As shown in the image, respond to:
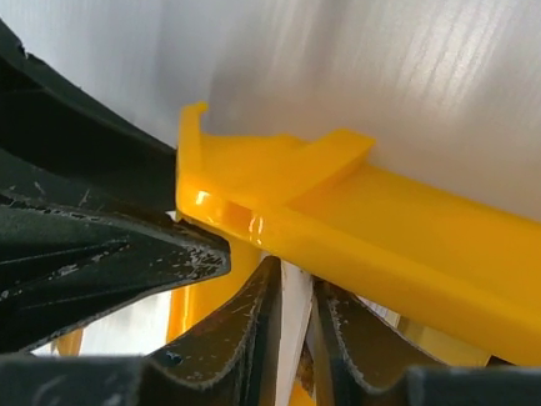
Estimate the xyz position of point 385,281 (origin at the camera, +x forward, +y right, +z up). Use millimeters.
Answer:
(102, 24, -17)

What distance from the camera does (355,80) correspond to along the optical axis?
0.165 metres

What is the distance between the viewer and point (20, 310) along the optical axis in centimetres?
15.5

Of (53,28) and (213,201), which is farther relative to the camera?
(53,28)

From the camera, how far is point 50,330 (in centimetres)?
15.6

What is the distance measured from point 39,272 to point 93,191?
3.1 cm

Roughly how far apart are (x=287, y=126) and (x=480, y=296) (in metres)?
0.108

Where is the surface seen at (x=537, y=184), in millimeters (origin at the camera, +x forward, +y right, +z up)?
(146, 83, 6)

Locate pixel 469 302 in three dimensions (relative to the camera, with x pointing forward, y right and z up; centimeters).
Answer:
(9.4, 4.0, -2.0)

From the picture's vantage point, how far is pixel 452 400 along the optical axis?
3.2cm

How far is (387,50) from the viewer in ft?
0.512

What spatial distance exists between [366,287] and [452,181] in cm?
7.3

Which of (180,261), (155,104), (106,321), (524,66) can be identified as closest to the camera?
(524,66)

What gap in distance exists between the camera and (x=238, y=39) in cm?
18.3

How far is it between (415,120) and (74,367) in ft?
0.473

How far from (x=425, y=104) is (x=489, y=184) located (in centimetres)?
3.3

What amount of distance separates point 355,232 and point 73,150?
0.105 meters

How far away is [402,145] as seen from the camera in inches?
6.47

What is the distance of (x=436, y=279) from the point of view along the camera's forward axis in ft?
0.324

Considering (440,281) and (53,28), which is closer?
(440,281)

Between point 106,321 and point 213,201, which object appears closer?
point 213,201

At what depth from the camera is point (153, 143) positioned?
0.177 m

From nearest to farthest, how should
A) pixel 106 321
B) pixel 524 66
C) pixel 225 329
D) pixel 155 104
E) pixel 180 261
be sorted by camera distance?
pixel 225 329, pixel 524 66, pixel 180 261, pixel 155 104, pixel 106 321
